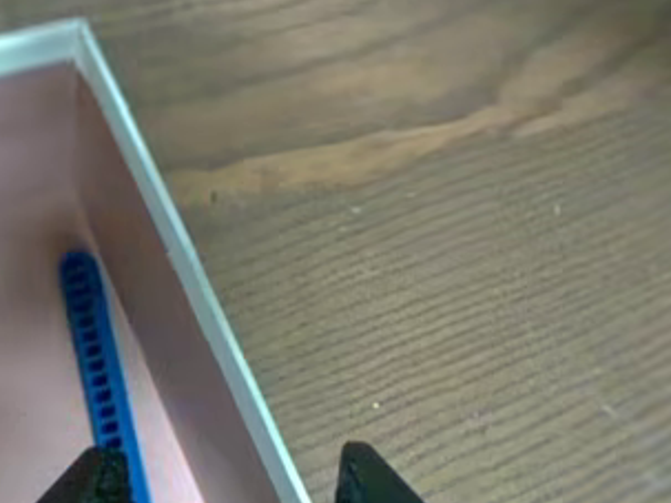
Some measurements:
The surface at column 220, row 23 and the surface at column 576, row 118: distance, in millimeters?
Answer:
approx. 147 mm
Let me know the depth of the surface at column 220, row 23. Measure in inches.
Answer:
approx. 10.3 in
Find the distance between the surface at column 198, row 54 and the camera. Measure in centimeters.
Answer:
approx. 25.4 cm
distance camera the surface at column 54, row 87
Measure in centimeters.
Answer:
approx. 15.4 cm
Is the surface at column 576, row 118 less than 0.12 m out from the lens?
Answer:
no
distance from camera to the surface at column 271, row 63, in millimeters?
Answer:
approx. 263 mm
